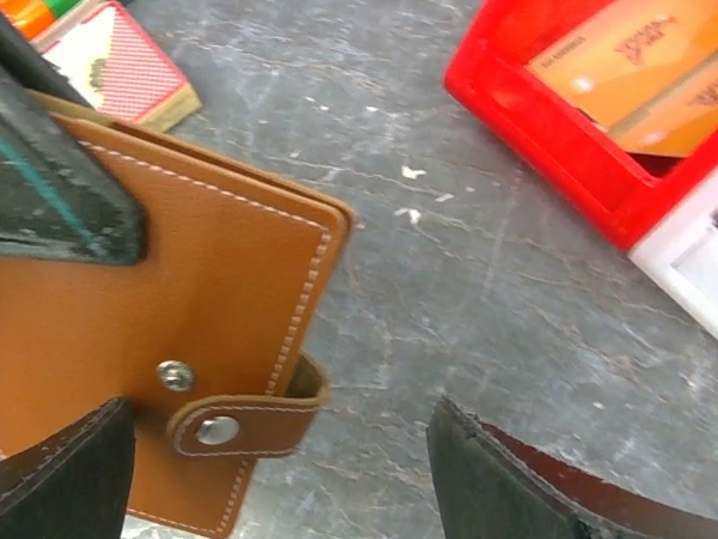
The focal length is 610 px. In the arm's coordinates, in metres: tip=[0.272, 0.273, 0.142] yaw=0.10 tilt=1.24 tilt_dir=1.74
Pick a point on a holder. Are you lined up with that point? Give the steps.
Holder: pixel (117, 301)
Spot straight below the gripper: (280, 408)
Error right in the image ≈ -0.031 m
Error up in the image ≈ 0.018 m
Image right, in the arm's axes = (cos(yaw), sin(yaw)) = (cos(0.10), sin(0.10)) = (0.995, 0.100)
Image up, in the arm's axes = (-sin(yaw), cos(yaw)) = (-0.100, 0.995)
Move = error right × image right + error up × image up = -0.031 × (0.995, 0.100) + 0.018 × (-0.100, 0.995) = (-0.033, 0.015) m
Target = tip + move = (0.272, 0.273) + (-0.033, 0.015) = (0.239, 0.288) m
Length of the move = √((-0.033)² + 0.015²) = 0.036 m
Lined up (within 0.02 m)? 0.036 ≥ 0.02, so no
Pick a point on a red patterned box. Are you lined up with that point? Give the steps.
Red patterned box: pixel (117, 64)
Spot straight below the gripper: (280, 408)
Error right in the image ≈ -0.120 m
Error up in the image ≈ 0.233 m
Image right, in the arm's axes = (cos(yaw), sin(yaw)) = (cos(0.10), sin(0.10)) = (0.995, 0.100)
Image up, in the arm's axes = (-sin(yaw), cos(yaw)) = (-0.100, 0.995)
Move = error right × image right + error up × image up = -0.120 × (0.995, 0.100) + 0.233 × (-0.100, 0.995) = (-0.143, 0.220) m
Target = tip + move = (0.272, 0.273) + (-0.143, 0.220) = (0.129, 0.493) m
Length of the move = √((-0.143)² + 0.220²) = 0.262 m
Lined up (within 0.02 m)? 0.262 ≥ 0.02, so no
